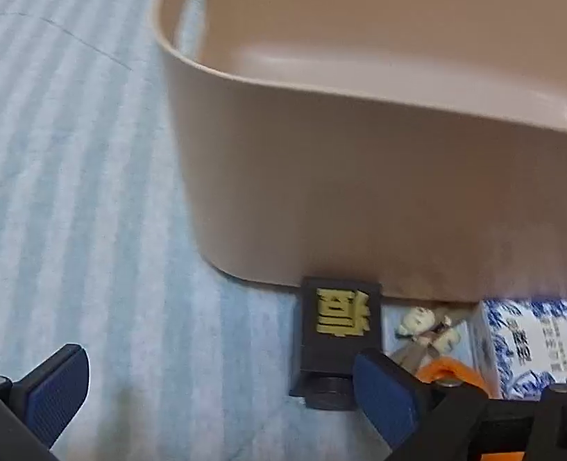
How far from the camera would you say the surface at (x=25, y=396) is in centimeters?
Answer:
About 9.7 cm
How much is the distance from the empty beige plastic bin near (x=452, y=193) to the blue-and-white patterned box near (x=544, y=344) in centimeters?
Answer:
About 9.0 cm
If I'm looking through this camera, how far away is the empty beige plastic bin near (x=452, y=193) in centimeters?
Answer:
About 15.2 cm
